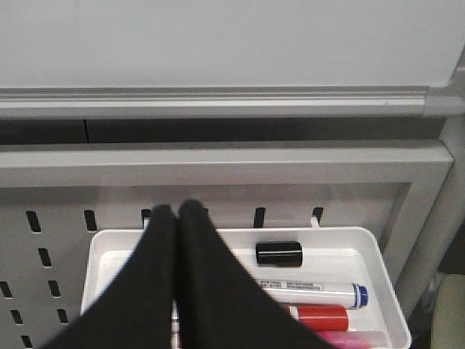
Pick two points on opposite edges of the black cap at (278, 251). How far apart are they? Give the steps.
Physical span: about 2.0 cm
Edges: (278, 241), (278, 266)
Apparent span = 266 - 241 = 25 px
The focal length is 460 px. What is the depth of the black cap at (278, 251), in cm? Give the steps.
Depth = focal length * physical span / apparent span = 460 * 2.0 / 25 = 36.8 cm
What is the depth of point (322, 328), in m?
0.344
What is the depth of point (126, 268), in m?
0.083
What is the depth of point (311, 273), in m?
0.378
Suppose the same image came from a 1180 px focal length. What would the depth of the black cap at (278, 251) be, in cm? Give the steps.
Depth = focal length * physical span / apparent span = 1180 * 2.0 / 25 = 94.4 cm
